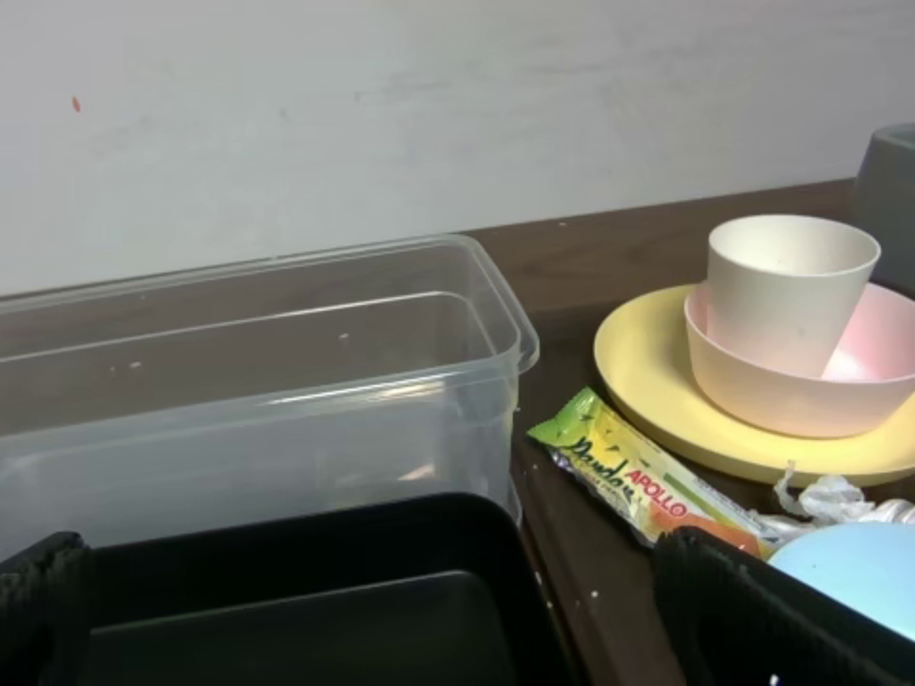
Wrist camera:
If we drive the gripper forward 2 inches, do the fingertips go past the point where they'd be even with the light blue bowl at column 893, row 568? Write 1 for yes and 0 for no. 0
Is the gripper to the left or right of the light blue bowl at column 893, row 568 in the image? left
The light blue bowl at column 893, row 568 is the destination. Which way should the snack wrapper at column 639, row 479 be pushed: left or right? right
